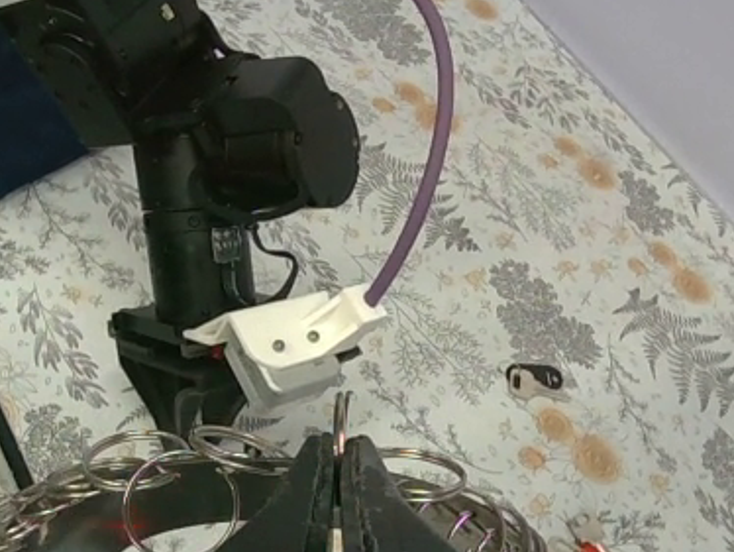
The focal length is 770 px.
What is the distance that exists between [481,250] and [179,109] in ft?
1.25

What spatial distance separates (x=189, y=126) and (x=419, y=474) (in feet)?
0.97

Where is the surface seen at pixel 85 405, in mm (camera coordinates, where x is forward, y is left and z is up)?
(494, 185, -85)

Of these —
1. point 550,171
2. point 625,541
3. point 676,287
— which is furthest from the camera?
point 550,171

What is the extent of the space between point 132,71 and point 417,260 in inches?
13.63

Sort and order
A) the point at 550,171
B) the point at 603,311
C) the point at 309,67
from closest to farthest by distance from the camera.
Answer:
the point at 309,67 < the point at 603,311 < the point at 550,171

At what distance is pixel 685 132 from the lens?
0.85 meters

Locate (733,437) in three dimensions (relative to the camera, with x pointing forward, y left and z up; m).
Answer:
(0.635, -0.305, -0.134)

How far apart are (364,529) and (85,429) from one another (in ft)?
1.44

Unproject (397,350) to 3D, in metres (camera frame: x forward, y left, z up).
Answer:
(0.592, -0.023, -0.058)

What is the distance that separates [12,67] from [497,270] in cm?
42.9

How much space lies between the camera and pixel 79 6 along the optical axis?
1.077 ft

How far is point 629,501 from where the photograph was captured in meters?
0.57

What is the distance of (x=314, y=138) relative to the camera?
358 mm

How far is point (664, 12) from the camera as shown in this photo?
83.9 cm

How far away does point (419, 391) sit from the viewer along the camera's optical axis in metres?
0.57

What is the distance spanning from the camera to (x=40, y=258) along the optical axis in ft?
1.81

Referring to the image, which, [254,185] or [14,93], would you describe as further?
[14,93]

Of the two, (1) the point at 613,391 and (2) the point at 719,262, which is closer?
(1) the point at 613,391

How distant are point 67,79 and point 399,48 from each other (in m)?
0.52

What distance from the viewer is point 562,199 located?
756mm

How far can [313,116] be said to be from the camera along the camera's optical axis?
356 mm

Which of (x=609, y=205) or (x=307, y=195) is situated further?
(x=609, y=205)
